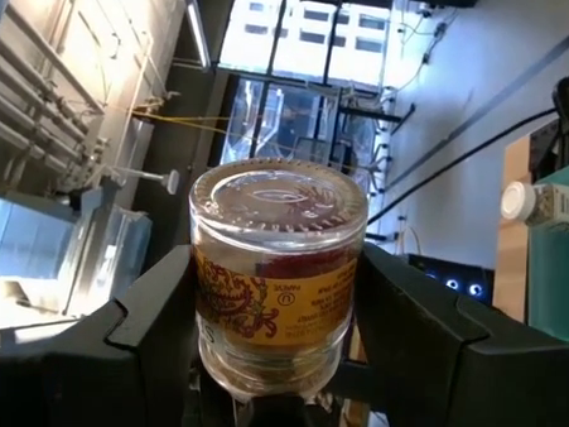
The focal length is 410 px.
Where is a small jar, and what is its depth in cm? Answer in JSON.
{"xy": [559, 207], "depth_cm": 43.8}
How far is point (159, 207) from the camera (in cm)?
383.7
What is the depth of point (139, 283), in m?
0.081
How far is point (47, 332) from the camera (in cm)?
209.1
